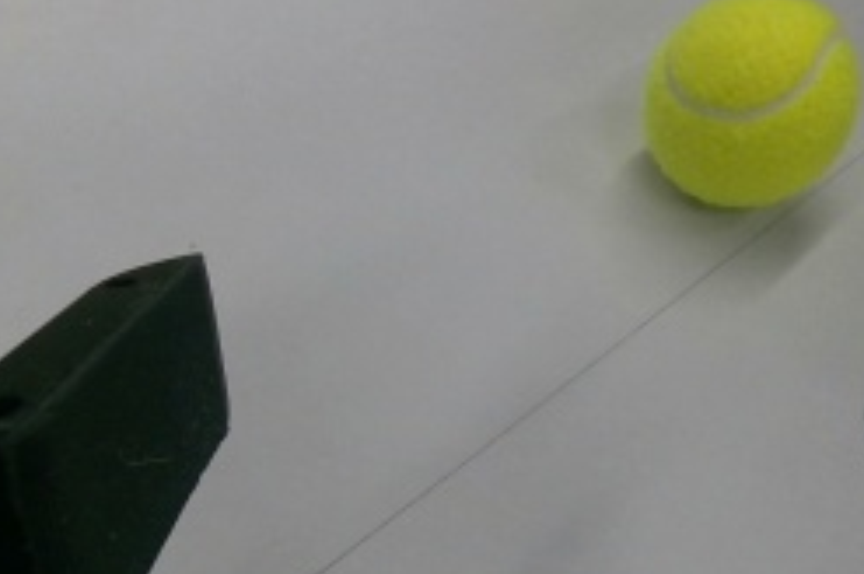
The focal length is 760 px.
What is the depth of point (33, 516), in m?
0.065
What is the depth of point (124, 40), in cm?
28.6
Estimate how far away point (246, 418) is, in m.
0.204
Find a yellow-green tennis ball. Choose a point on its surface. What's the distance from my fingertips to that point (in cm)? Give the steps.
Where the fingertips would meet: pixel (533, 328), depth ≈ 10.8 cm
Yellow-green tennis ball: pixel (753, 71), depth ≈ 21.3 cm
Ahead = object depth - fingertip depth = 21.3 - 10.8 = 10.5 cm
Right of the fingertips ≈ 6.7 cm
Down from the fingertips ≈ -7.7 cm
Total distance = √(ahead² + right² + down²) = √(10.5² + 6.7² + (-7.7)²) = 14.6 cm
